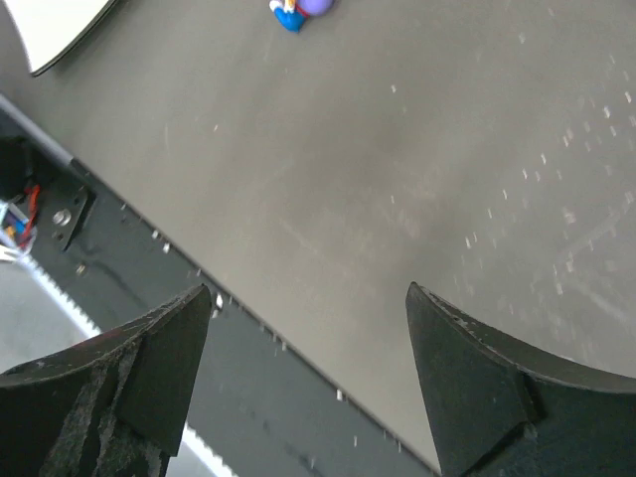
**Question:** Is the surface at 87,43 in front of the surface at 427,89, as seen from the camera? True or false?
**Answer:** false

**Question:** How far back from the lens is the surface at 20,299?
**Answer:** approximately 0.405 m

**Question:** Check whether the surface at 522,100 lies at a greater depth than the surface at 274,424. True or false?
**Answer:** false

